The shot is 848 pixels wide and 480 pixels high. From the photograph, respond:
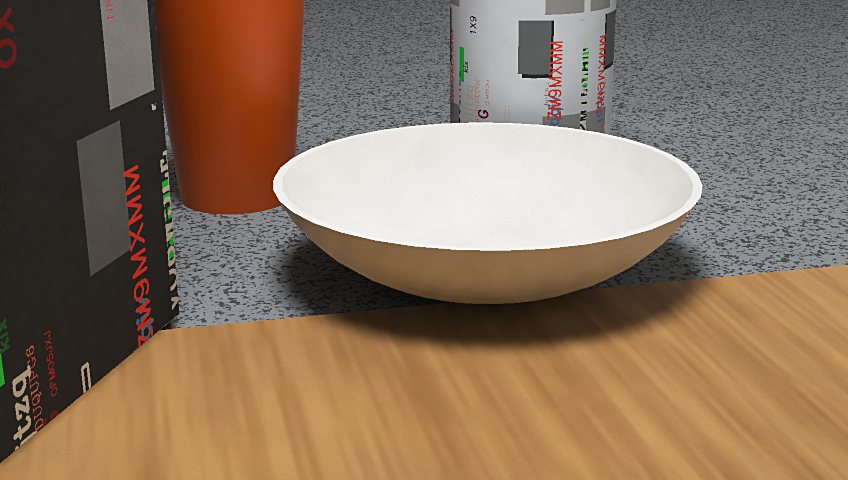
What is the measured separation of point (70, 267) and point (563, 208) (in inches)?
7.93

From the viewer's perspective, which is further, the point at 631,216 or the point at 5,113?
the point at 631,216

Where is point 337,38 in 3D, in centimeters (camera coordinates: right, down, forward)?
(-5.9, -13.6, 85.3)

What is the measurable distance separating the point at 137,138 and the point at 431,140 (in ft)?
0.503

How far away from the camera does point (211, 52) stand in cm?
47.8

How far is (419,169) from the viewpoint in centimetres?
48.9

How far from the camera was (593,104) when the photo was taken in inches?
20.19

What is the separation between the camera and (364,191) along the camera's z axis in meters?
0.473

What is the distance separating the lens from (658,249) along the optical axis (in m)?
0.466

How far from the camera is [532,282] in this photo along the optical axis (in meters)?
0.379

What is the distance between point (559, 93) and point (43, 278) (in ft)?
0.795

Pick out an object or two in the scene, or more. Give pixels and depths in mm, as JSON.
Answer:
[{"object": "bowl", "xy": [487, 207], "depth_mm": 483}]

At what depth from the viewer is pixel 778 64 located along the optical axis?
2.515ft

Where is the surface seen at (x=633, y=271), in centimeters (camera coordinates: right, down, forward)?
(7.4, 1.1, 44.6)

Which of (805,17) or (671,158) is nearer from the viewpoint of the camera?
(671,158)

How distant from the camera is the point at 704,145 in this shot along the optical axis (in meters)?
0.598

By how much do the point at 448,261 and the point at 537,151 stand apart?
0.440ft

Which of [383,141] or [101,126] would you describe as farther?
[383,141]
